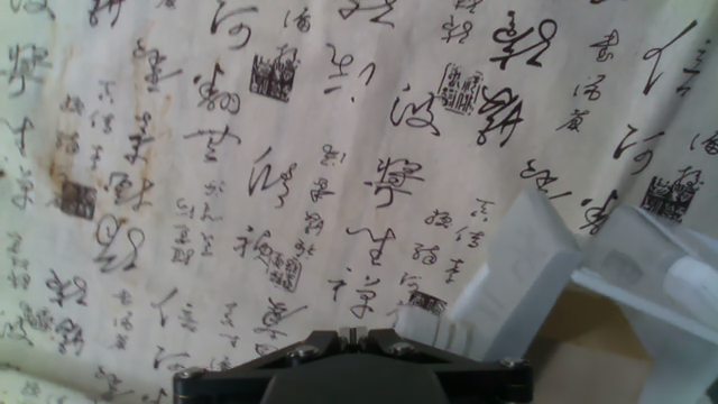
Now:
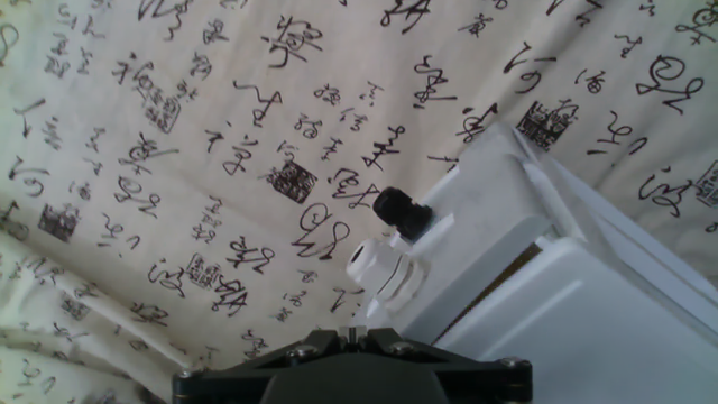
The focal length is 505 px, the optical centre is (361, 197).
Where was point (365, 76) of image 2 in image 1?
[472, 194]
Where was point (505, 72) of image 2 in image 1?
[615, 157]
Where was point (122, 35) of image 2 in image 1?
[237, 212]
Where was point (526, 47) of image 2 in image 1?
[632, 130]
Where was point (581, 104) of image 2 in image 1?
[702, 168]
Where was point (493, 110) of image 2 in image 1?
[613, 197]
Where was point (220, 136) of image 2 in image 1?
[342, 281]
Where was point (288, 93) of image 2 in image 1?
[400, 227]
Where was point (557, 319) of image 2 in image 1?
out of view
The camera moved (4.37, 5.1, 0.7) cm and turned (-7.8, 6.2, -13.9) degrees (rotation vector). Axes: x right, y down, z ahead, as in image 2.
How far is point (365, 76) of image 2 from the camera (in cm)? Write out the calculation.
In image 1: (472, 194)
Lens distortion: small
Without the rotation = (472, 194) rotated by (7.8, -6.2, 13.9) degrees = (423, 146)
Parallax in y = 146 − 76 = 70 px
Pixels from centre = 146 − 197 = -51 px
Depth = (focal length × move down − pixels from centre × move ahead) ÷ parallax = (505 × 5.1 − (-51) × 0.7) ÷ 70 = (2575.5 − (-35.7)) ÷ 70 = 2611.2 ÷ 70 = 37.3 cm
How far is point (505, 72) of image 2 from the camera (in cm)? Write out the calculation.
In image 1: (615, 157)
Lens distortion: small
Without the rotation = (615, 157) rotated by (7.8, -6.2, 13.9) degrees = (563, 145)
Parallax in y = 145 − 72 = 73 px
Pixels from centre = 145 − 197 = -52 px
Depth = (focal length × move down − pixels from centre × move ahead) ÷ parallax = (505 × 5.1 − (-52) × 0.7) ÷ 73 = (2575.5 − (-36.4)) ÷ 73 = 2611.9 ÷ 73 = 35.8 cm
